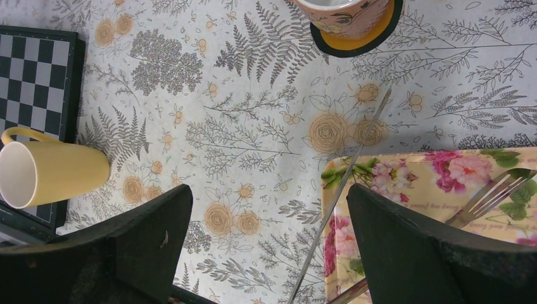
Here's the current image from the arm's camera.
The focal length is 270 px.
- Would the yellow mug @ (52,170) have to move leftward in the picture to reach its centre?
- No.
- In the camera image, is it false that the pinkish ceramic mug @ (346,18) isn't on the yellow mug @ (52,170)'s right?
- Yes.
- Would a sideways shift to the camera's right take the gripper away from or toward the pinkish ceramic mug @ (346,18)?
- Toward.
